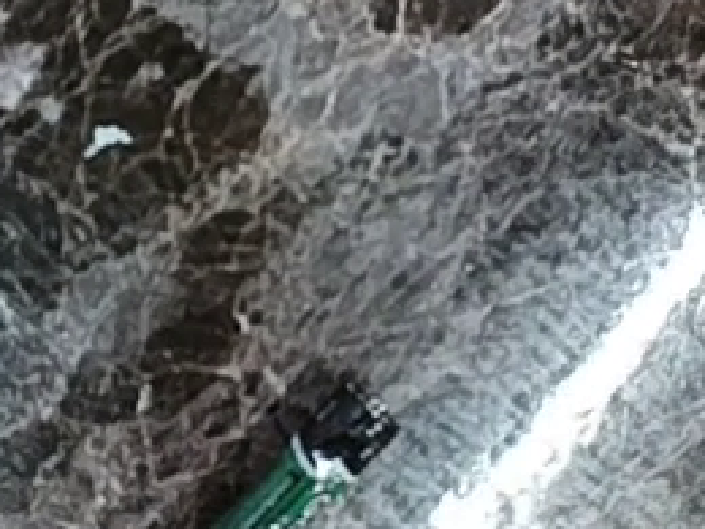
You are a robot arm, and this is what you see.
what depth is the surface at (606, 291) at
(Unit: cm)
The z-distance from the camera to the surface at (606, 291) is 13.1 cm.

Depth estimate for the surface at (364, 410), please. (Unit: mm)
Seen from the camera, the surface at (364, 410) lies at a depth of 121 mm.

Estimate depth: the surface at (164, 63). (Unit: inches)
The estimated depth of the surface at (164, 63) from the camera is 4.5 in.

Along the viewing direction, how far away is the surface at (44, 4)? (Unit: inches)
The surface at (44, 4) is at a depth of 4.4 in.

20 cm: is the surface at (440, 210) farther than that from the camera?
no

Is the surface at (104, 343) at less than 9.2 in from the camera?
yes

